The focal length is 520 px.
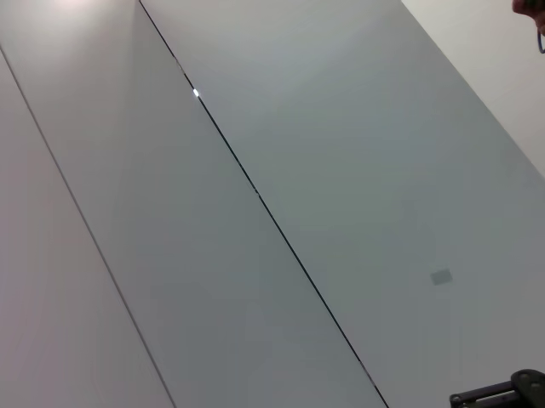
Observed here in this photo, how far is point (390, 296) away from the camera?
0.855m

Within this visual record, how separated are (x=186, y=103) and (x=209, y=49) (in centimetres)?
12.4

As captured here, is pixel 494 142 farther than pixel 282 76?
No

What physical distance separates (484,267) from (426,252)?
0.282ft

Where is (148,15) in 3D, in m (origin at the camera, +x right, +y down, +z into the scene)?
(-0.240, -0.389, 1.064)

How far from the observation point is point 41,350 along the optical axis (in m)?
0.494

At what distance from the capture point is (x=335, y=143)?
0.893m

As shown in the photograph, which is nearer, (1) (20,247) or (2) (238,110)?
(1) (20,247)

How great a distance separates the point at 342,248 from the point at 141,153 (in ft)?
1.215

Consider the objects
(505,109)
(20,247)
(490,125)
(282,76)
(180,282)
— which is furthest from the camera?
(505,109)

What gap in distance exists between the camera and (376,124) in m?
0.856

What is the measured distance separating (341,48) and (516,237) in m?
0.411

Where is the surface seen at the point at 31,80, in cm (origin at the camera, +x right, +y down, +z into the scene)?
(-31.5, -16.9, 70.0)

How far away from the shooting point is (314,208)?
91.7cm

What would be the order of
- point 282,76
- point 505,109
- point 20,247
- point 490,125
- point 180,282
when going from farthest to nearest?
point 505,109
point 282,76
point 490,125
point 180,282
point 20,247

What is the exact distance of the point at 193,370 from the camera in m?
0.616

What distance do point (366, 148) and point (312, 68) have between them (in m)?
0.174

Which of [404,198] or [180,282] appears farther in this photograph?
[404,198]

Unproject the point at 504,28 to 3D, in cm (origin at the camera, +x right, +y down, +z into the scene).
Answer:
(79.9, -60.0, 176.0)

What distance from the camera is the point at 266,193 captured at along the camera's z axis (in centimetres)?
96.0

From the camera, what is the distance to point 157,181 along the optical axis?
77.3cm

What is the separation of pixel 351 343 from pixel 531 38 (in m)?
1.356

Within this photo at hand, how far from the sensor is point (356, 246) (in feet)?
2.890
